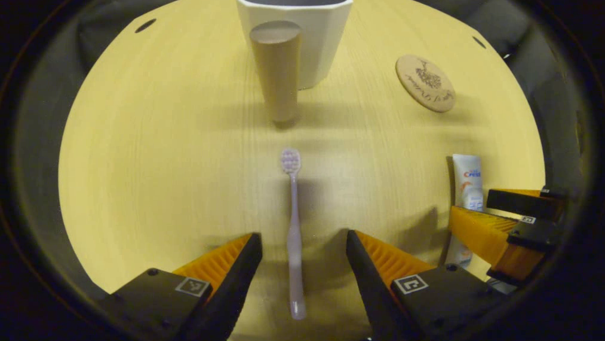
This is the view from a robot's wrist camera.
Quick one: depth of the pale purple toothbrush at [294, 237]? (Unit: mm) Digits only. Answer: 143
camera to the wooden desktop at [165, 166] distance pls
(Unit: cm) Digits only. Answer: 14.9
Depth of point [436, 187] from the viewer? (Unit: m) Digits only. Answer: 0.161
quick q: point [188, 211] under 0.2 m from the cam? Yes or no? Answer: Yes.
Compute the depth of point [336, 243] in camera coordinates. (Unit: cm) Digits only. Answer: 15.2
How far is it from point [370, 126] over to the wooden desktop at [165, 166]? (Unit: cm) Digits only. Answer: 19.9
